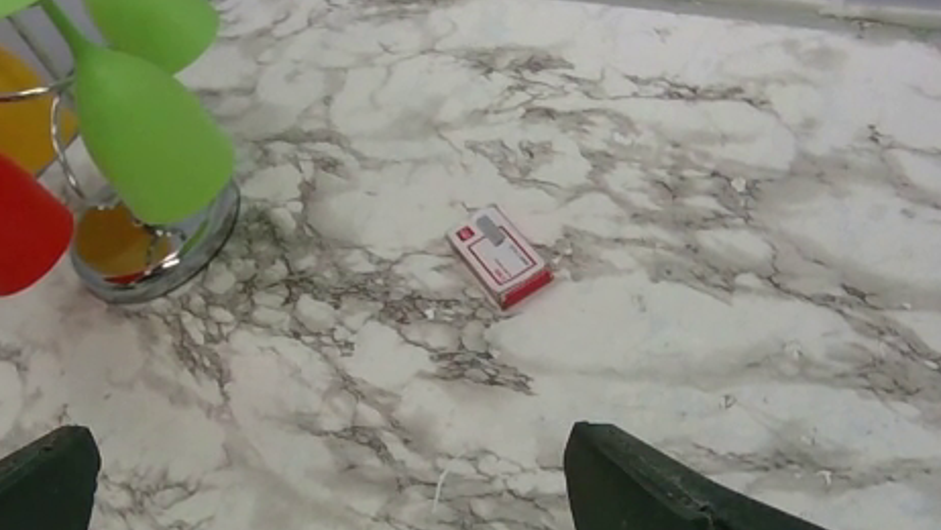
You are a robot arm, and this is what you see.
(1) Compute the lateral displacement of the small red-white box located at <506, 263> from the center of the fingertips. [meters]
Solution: right: 0.098
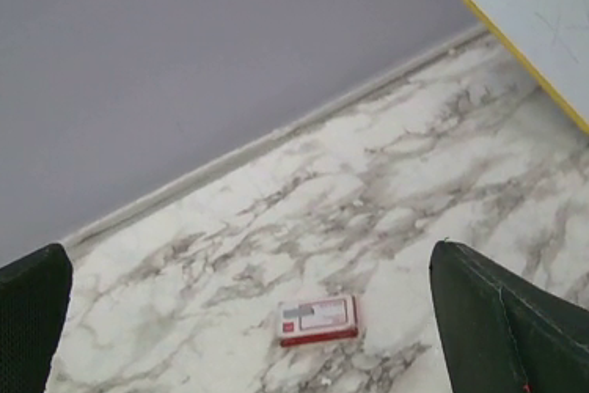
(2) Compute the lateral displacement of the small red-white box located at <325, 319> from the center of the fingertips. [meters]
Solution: right: 0.048
